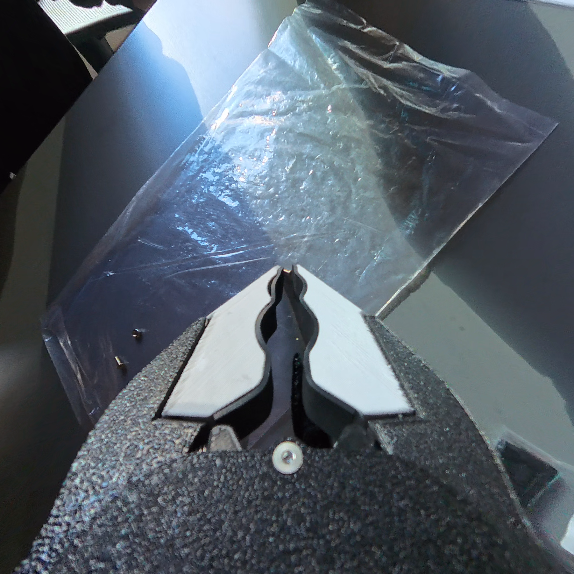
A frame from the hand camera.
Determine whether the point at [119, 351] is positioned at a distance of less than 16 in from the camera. Yes
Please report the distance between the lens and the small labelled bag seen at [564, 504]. 4.3 in
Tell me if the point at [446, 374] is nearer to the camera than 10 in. Yes
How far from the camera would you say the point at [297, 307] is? 6.0 in
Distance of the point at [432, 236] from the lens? 5.6 in
